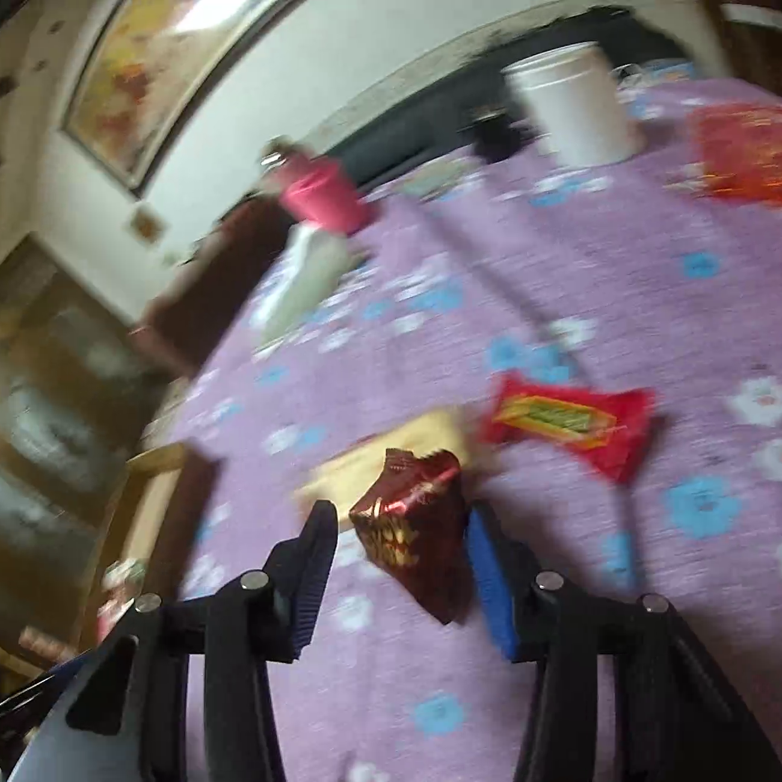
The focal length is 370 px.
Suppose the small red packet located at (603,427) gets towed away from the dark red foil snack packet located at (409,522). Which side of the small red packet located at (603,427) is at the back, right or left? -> left
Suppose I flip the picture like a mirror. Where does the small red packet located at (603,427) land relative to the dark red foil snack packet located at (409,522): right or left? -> left
